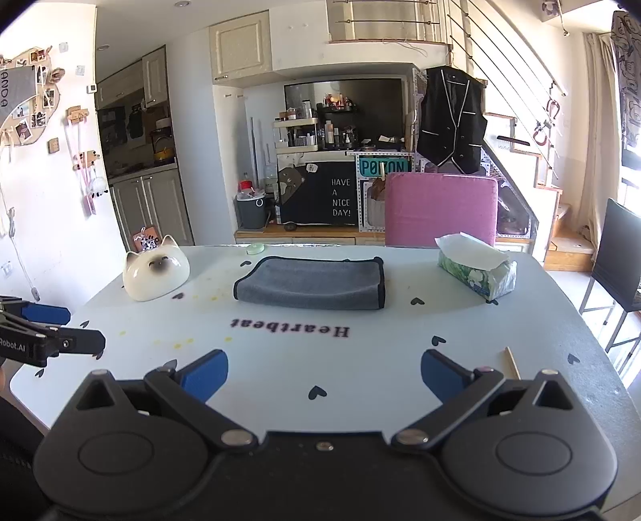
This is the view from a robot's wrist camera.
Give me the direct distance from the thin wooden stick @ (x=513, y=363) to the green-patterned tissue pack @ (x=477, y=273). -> 21 centimetres.
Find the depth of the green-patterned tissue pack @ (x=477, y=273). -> 54 centimetres.
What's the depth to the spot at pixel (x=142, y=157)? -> 252 centimetres.
